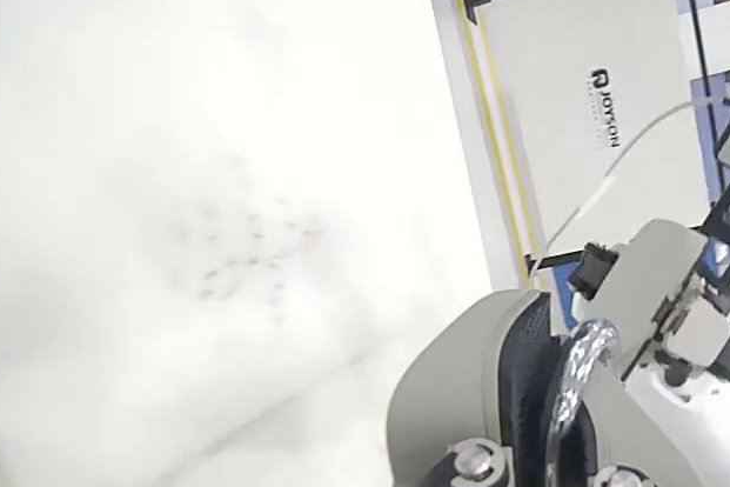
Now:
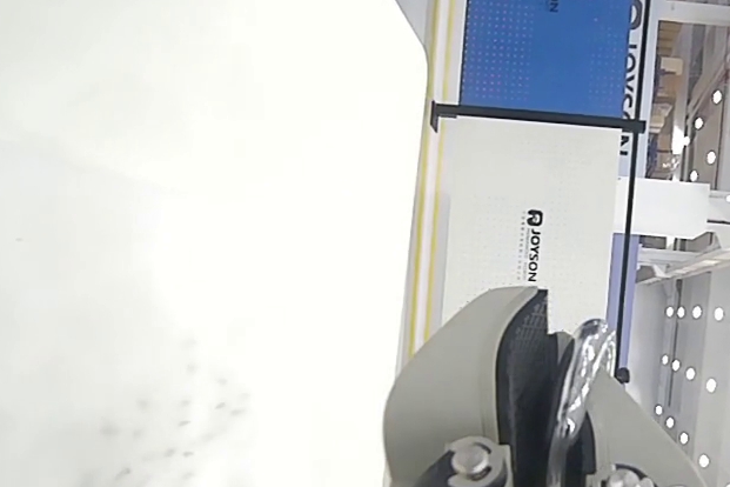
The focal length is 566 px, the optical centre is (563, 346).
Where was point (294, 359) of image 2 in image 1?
[355, 190]
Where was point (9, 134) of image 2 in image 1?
out of view
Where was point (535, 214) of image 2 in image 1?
[600, 75]
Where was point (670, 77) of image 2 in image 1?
out of view
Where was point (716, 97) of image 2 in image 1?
out of view
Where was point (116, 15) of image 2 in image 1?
out of view
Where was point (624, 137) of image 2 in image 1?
out of view
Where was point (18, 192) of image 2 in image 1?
[13, 2]
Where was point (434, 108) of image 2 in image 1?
out of view
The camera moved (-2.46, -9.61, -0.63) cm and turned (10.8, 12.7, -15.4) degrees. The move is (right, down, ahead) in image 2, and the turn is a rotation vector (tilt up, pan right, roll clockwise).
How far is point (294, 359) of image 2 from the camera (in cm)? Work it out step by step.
In image 1: (355, 190)
Lens distortion: small
With the camera's turn undone = (355, 190) rotated by (-10.8, -12.7, 15.4) degrees = (252, 220)
Parallax in y = 220 - 359 = -139 px
Pixels from centre = 220 - 346 = -126 px
Depth = (focal length · move down - pixels from centre · move ahead) / parallax = (566 · (-9.61) - (-126) · (-0.63)) / (-139) = (-5439.26 - 79.38) / (-139) = -5518.64 / (-139) = 39.7 cm
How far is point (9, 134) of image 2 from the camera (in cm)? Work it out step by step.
In image 1: out of view, so can't triangulate
Depth ≈ 16.9 cm
